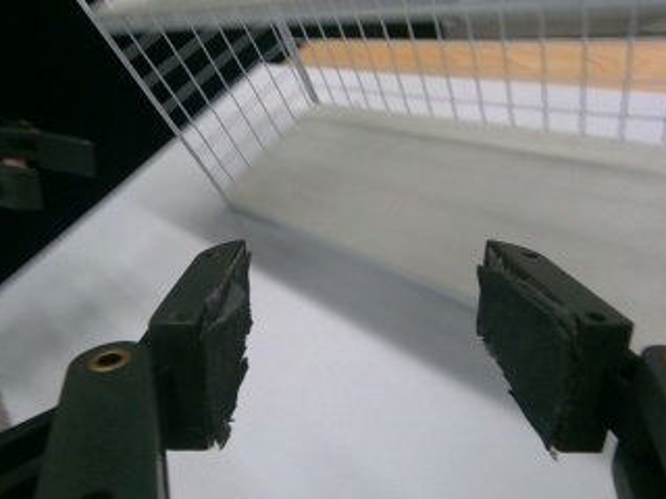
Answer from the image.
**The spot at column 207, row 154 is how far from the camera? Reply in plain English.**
Seen from the camera, the spot at column 207, row 154 lies at a depth of 0.544 meters.

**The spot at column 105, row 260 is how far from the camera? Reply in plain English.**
Seen from the camera, the spot at column 105, row 260 lies at a depth of 0.480 meters.

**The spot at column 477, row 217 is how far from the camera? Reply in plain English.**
Seen from the camera, the spot at column 477, row 217 lies at a depth of 0.311 meters.

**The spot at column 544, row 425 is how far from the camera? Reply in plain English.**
Seen from the camera, the spot at column 544, row 425 lies at a depth of 0.078 meters.

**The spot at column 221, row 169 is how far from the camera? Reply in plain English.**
Seen from the camera, the spot at column 221, row 169 lies at a depth of 0.509 meters.

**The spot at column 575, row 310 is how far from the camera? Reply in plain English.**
Seen from the camera, the spot at column 575, row 310 lies at a depth of 0.072 meters.

